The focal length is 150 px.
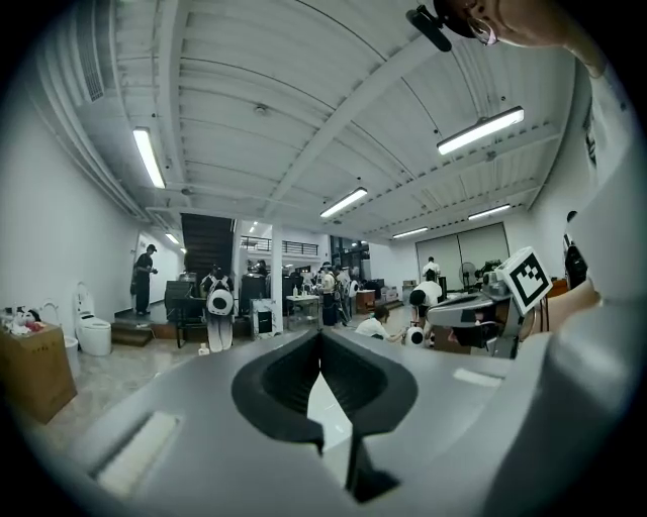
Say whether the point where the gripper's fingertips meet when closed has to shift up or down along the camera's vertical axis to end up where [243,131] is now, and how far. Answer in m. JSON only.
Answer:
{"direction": "up", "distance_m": 1.604}

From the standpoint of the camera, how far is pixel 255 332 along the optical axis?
2.67m

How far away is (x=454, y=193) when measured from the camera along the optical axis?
107.86 inches

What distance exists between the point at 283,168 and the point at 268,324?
2.91 m

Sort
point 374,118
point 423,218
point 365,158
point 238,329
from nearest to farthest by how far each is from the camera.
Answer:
point 374,118, point 365,158, point 238,329, point 423,218

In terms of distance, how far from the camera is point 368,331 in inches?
75.66

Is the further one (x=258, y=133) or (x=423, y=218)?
(x=423, y=218)

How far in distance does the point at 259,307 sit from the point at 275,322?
46.9 centimetres

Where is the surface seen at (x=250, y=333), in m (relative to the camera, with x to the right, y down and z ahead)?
(-1.580, 1.704, 3.017)

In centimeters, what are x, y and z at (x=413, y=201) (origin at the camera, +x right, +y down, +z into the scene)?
(226.7, -137.4, 328.9)

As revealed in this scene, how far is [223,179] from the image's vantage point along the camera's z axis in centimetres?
229.1

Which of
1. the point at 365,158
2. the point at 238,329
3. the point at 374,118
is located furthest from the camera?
the point at 238,329

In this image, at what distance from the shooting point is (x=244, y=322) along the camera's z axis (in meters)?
2.99

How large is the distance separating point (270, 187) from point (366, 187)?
6.201 feet

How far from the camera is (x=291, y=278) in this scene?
4.16 metres

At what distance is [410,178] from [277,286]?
12.000 ft

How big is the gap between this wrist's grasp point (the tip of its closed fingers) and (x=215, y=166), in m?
2.90

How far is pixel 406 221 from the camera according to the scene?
459.4 cm

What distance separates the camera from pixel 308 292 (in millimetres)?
4288

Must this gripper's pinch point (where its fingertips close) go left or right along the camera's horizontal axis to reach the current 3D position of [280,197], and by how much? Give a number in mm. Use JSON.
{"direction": "left", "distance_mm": 785}

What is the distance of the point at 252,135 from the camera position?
60.20 inches

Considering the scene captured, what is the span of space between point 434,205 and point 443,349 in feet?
11.59

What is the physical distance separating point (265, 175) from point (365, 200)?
224.5cm

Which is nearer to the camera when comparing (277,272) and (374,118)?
(374,118)

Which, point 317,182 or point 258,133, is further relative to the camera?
point 317,182

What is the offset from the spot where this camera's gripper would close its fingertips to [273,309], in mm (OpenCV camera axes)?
(-989, 1020, 2861)

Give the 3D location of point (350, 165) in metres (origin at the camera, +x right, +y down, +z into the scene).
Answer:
(0.466, -1.489, 2.219)
